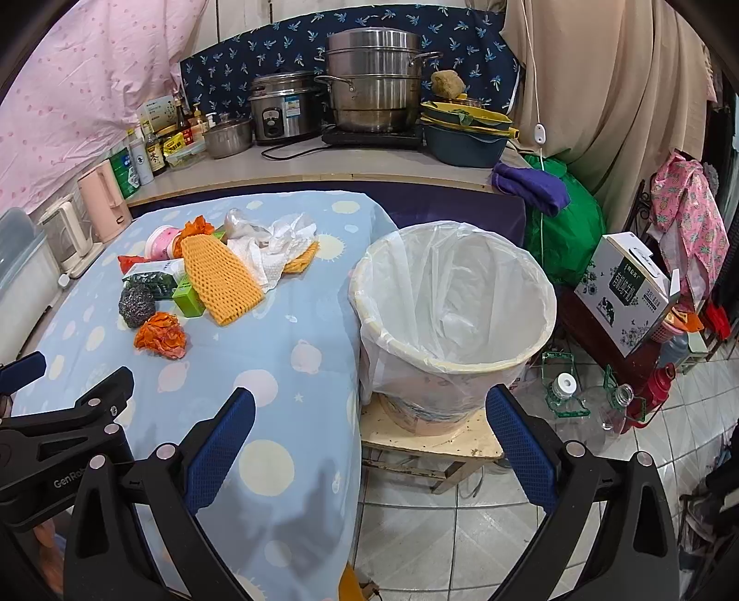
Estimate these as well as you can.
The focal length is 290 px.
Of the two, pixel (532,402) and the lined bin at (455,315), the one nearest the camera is the lined bin at (455,315).
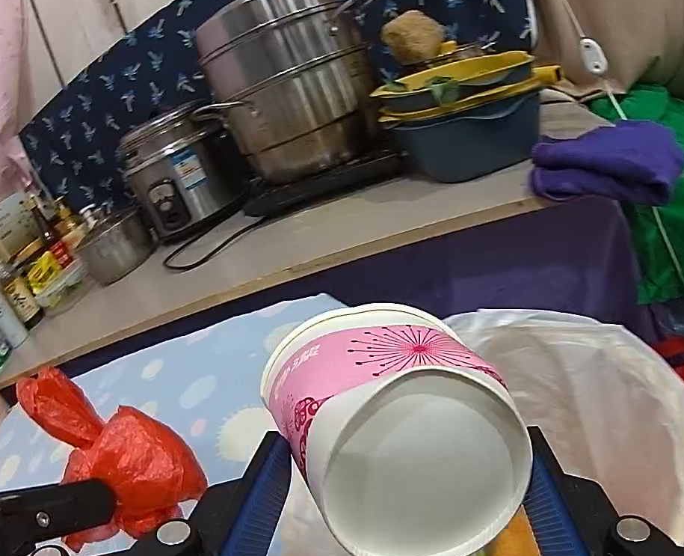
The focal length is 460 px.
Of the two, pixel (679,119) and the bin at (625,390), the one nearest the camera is the bin at (625,390).
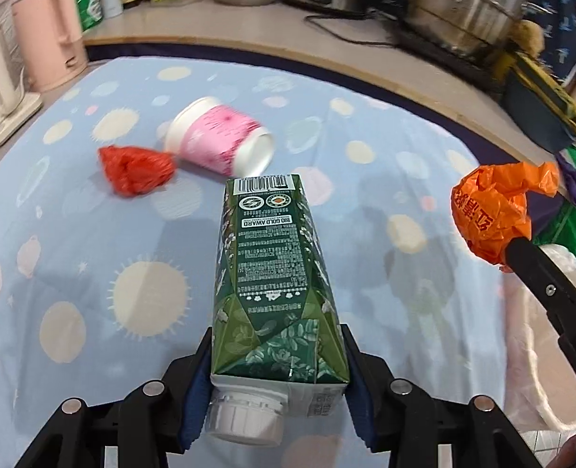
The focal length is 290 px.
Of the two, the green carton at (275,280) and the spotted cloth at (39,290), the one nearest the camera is the green carton.
